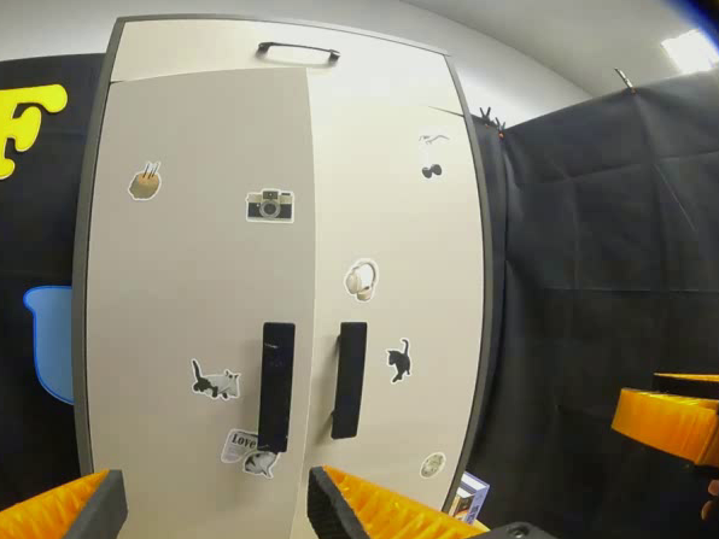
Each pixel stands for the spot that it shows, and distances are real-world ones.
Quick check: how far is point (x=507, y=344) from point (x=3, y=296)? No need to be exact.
~128 centimetres

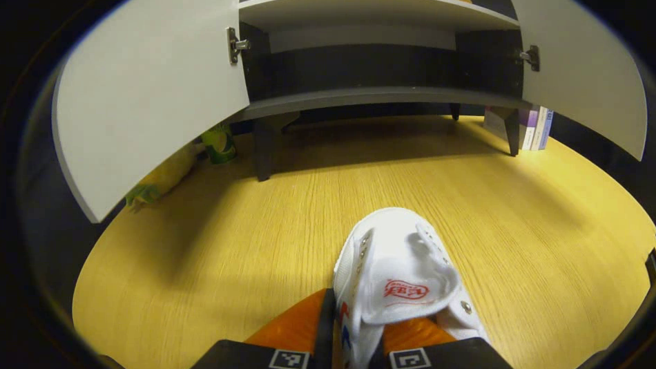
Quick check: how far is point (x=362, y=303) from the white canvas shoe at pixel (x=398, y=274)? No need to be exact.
~4 centimetres

